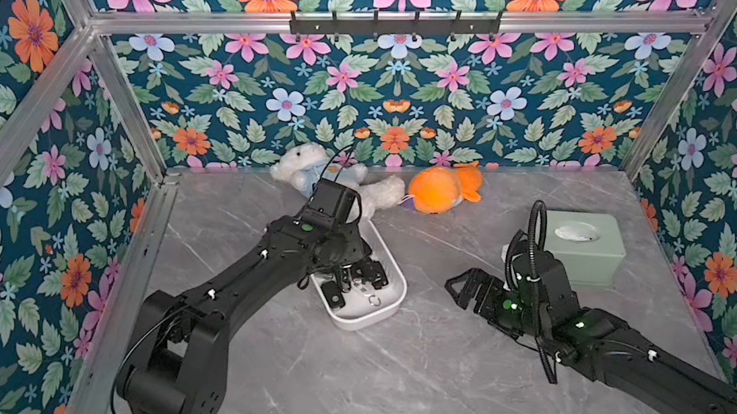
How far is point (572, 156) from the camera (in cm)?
123.7
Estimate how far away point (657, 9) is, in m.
0.944
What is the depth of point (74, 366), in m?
0.944
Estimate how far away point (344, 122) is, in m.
1.159
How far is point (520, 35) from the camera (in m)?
0.992
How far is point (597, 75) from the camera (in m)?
1.062
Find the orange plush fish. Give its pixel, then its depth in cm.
(435, 190), 109.1 cm
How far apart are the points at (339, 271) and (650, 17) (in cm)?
78.5
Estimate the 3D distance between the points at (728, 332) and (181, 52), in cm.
120.9
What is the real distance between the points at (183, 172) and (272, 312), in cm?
49.2
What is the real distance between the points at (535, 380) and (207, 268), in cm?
68.6
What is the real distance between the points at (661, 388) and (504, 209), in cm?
65.6
